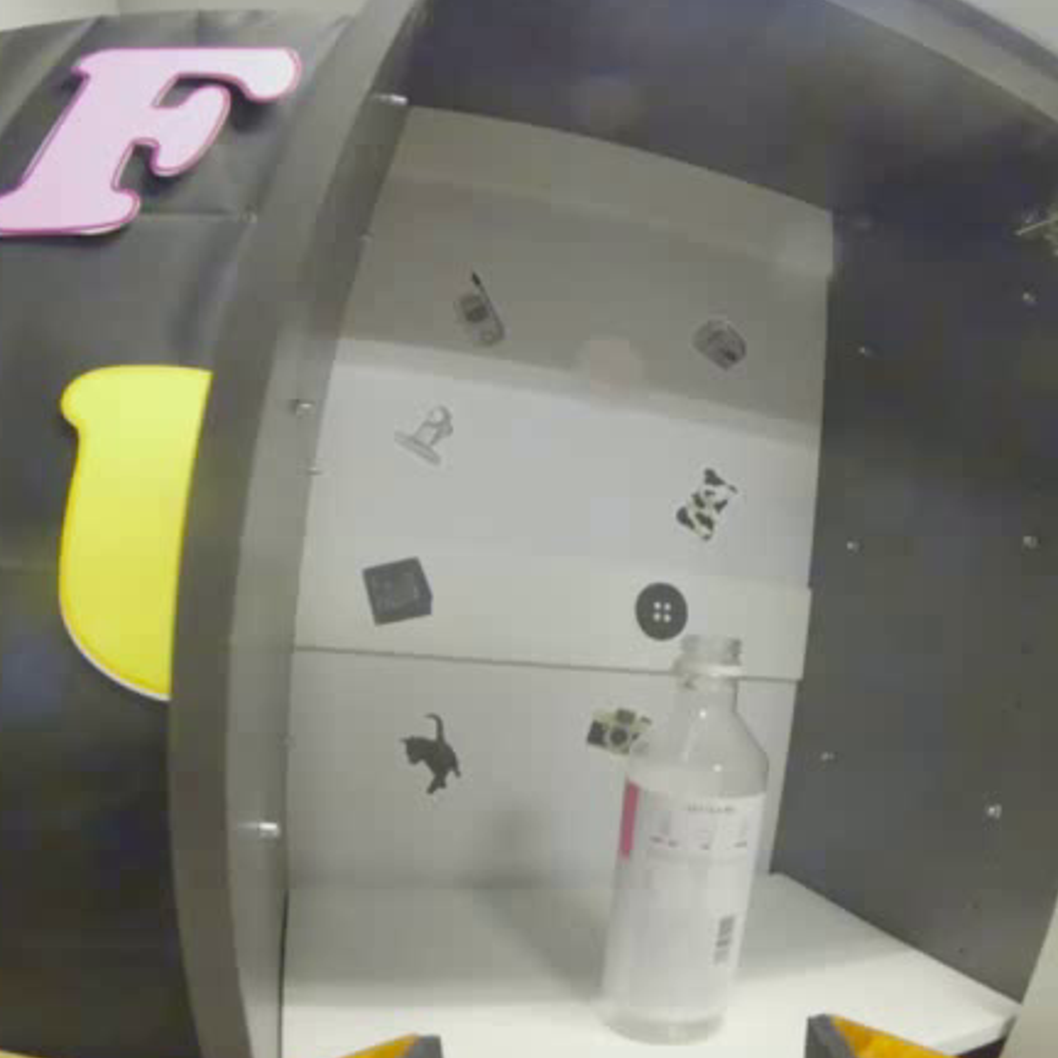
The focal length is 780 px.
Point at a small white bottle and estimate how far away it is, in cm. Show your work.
Pixel: (699, 772)
Endpoints: (621, 831), (757, 847)
Size in pixels = sqrt((757 - 621)^2 + (847 - 831)^2) = 137 px
True size: about 6.7 cm
Depth = focal length * true size / size in pixels = 780 * 6.7 / 137 = 38.1 cm
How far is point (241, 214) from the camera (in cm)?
68.9
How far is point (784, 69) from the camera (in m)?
0.397
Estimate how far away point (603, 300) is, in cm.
60.4
